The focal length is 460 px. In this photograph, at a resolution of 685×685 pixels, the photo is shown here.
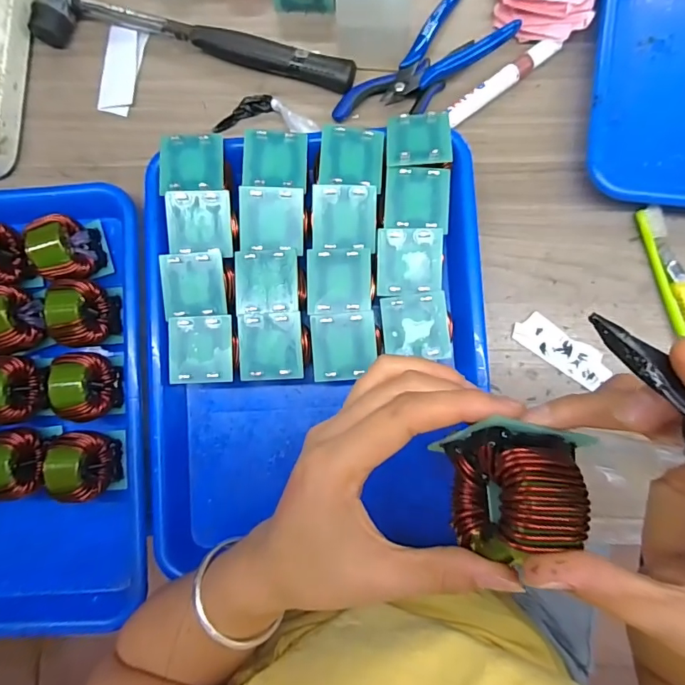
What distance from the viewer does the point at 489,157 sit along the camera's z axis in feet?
1.224

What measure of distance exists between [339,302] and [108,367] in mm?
186

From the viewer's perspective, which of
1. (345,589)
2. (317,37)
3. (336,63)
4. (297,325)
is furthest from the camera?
(317,37)

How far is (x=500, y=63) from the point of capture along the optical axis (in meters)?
0.369

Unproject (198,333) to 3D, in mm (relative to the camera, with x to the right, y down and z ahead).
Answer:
(-102, -6, 326)

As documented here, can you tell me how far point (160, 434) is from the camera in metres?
0.340

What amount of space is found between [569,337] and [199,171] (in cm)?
30.4

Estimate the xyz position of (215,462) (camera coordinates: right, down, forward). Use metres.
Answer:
(-0.100, 0.094, 0.363)

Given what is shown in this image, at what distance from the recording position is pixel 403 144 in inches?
12.75

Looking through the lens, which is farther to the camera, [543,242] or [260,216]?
[543,242]

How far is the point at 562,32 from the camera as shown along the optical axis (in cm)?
35.8

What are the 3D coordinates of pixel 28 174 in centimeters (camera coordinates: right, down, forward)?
(-26.6, -14.3, 39.0)

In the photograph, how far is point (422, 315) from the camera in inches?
12.50

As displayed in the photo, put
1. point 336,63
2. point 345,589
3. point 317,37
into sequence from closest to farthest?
point 345,589
point 336,63
point 317,37

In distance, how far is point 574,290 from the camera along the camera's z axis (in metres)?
0.362

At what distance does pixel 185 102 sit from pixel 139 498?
32.2 centimetres

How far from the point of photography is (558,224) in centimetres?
36.4

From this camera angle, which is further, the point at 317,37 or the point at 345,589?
the point at 317,37

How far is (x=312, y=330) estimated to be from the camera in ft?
1.060

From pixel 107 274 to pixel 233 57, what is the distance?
0.670 feet

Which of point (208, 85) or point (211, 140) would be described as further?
point (208, 85)

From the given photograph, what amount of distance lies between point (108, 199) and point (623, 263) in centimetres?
40.6

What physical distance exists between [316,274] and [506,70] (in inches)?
8.91
